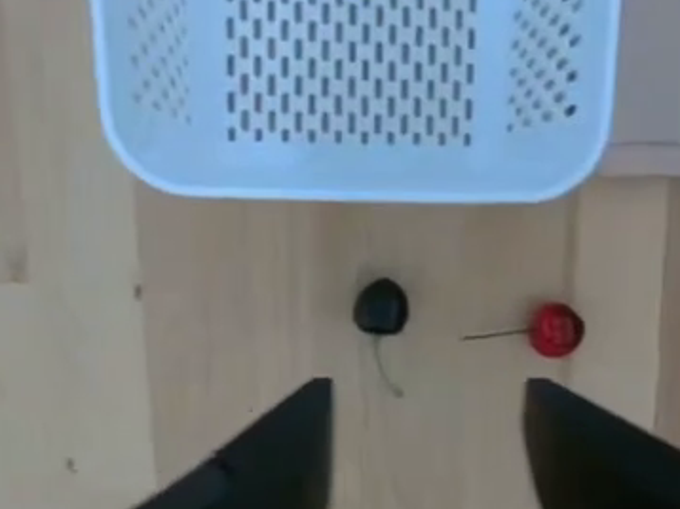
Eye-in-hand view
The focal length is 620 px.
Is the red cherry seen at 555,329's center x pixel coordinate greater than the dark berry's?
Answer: yes
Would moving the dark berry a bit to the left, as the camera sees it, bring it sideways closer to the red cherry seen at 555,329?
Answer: no
